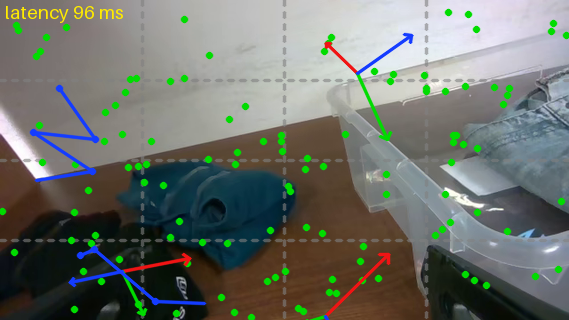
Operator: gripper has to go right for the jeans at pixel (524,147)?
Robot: yes
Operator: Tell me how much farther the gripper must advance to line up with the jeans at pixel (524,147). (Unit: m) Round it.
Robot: Roughly 0.22m ahead of the tips.
